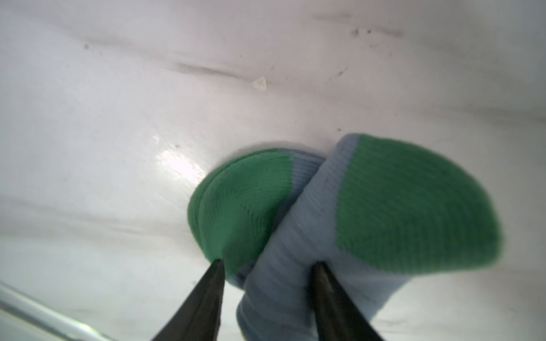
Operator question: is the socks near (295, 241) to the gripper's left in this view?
No
